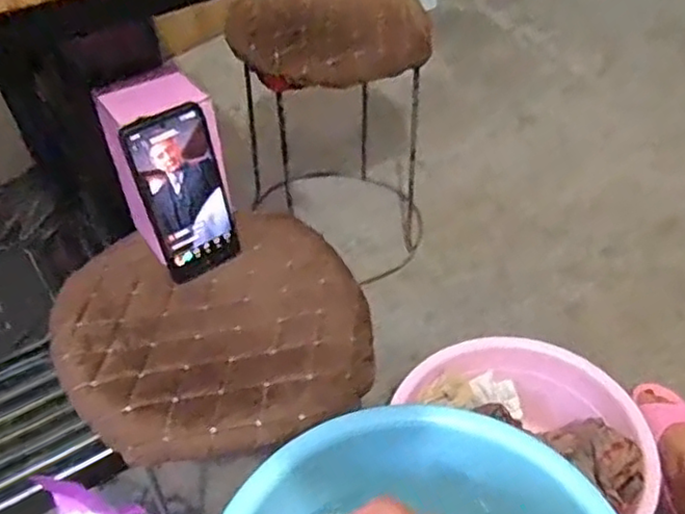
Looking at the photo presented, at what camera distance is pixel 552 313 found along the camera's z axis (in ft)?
4.25

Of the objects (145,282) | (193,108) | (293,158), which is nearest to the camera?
(193,108)

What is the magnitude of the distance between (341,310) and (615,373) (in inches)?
31.25

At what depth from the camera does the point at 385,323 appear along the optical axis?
1.32 meters

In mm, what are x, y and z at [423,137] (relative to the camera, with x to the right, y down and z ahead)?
(208, -292, 1763)

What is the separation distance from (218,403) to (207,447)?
0.130 feet

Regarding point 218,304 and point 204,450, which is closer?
point 204,450

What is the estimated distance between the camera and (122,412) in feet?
1.85

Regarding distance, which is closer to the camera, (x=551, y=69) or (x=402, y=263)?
(x=402, y=263)

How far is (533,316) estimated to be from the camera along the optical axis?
1.28m

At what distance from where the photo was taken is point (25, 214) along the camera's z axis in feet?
4.11

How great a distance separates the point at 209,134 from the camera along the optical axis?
24.83 inches

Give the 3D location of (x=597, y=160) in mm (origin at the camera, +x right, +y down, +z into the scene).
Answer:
(634, -229, 1703)

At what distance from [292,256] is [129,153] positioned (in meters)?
0.19

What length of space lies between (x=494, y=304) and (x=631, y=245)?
0.42 m

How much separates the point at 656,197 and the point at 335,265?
120.1 cm

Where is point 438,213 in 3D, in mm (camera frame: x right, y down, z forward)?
(212, -88, 1494)

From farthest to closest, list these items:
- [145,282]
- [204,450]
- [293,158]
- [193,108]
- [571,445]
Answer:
[293,158] > [571,445] > [145,282] > [193,108] > [204,450]

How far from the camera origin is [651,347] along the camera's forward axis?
1.24 m

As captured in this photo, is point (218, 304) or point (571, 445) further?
point (571, 445)

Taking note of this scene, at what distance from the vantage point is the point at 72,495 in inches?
28.18

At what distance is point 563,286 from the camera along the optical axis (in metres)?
1.33

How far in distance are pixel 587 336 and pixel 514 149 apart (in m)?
0.60
